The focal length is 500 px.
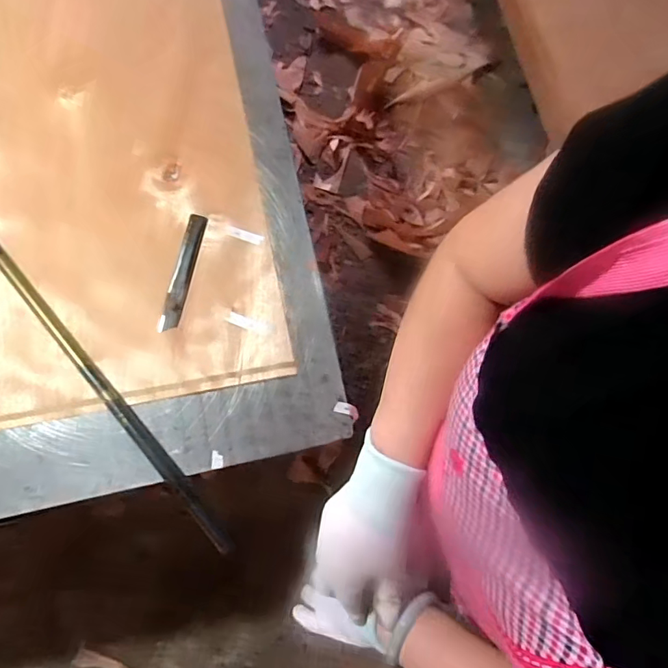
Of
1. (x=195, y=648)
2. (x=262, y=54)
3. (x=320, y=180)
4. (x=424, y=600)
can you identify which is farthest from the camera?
(x=320, y=180)

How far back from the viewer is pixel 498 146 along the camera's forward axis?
5.218ft

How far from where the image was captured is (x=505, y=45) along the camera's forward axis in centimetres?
162.6

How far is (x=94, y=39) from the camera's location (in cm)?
71.9

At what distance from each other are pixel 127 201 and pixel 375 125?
1.095 m

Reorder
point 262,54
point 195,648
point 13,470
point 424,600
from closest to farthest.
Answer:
point 424,600 → point 13,470 → point 262,54 → point 195,648

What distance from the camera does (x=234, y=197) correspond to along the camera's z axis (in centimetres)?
68.3

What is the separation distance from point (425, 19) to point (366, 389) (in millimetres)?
1236

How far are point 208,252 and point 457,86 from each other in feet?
4.245

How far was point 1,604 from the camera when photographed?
53.70 inches

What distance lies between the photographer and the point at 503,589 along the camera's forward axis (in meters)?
0.277

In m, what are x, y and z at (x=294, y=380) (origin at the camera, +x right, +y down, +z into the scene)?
(-0.051, 0.060, 0.643)

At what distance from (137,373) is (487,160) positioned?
134.8cm

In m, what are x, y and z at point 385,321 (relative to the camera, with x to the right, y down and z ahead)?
(0.154, -0.036, 1.485)

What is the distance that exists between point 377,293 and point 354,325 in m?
0.123

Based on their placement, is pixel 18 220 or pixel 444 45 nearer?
pixel 18 220

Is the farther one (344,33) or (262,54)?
(344,33)

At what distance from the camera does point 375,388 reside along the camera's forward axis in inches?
56.29

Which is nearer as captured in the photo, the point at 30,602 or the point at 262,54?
the point at 262,54

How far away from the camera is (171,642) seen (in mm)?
1362

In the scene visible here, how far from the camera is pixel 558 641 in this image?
249mm

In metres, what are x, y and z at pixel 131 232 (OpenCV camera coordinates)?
(-0.267, -0.133, 0.658)

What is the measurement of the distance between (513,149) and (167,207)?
128.7cm
